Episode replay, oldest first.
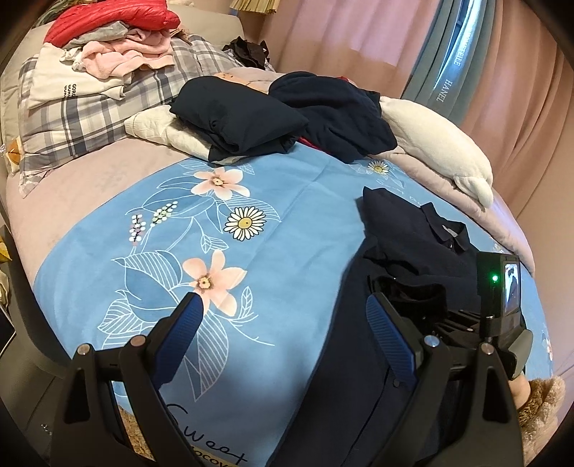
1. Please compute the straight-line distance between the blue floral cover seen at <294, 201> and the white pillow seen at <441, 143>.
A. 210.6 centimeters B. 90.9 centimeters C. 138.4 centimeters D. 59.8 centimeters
D
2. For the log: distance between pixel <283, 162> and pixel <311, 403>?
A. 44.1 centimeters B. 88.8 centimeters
A
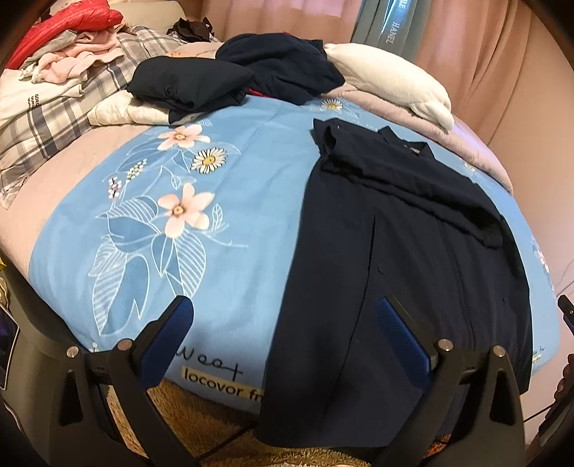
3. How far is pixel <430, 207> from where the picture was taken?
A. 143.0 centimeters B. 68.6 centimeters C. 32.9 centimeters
C
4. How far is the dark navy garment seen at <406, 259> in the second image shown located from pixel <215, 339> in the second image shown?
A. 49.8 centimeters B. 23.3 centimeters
B
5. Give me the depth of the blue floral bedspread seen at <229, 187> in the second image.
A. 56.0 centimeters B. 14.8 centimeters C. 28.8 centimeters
C
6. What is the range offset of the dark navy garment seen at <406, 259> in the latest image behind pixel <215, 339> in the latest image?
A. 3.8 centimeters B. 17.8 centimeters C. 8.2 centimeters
C
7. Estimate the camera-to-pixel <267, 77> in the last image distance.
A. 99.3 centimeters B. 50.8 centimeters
B
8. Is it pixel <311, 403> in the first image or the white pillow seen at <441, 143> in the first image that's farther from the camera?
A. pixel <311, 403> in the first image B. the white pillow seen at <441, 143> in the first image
B
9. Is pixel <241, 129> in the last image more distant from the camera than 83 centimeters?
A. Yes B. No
B
